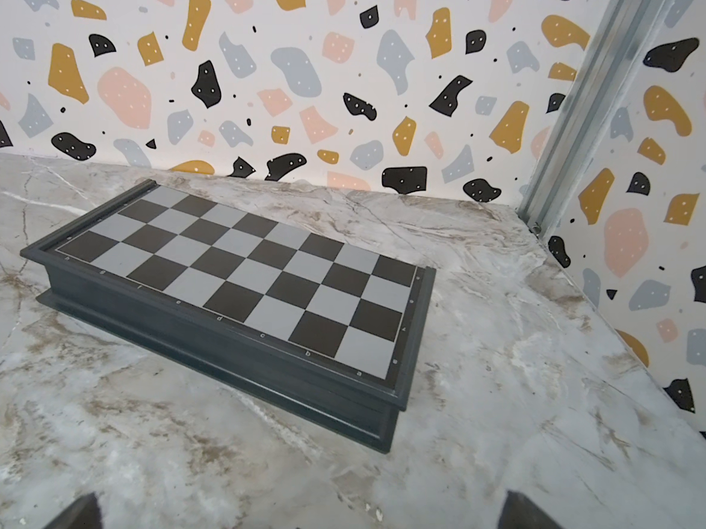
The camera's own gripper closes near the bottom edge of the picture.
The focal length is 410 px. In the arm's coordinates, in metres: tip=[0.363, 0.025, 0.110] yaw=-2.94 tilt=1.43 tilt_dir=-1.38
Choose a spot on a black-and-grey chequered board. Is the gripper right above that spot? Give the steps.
Black-and-grey chequered board: at (233, 277)
Where the gripper would land: below the picture
Gap right in the picture ≈ -0.042 m
Gap up in the picture ≈ 0.170 m
Picture right, in the arm's axes = (cos(yaw), sin(yaw)) = (cos(-2.94), sin(-2.94)) = (-0.980, -0.200)
Picture up, in the arm's axes = (-sin(yaw), cos(yaw)) = (0.200, -0.980)
Move = gap right × picture right + gap up × picture up = -0.042 × (-0.980, -0.200) + 0.170 × (0.200, -0.980) = (0.075, -0.158) m
Target = tip + move = (0.363, 0.025) + (0.075, -0.158) = (0.438, -0.133) m
Length of the move = √(0.075² + (-0.158)²) = 0.175 m
Lined up (within 0.02 m)? 0.175 ≥ 0.02, so no
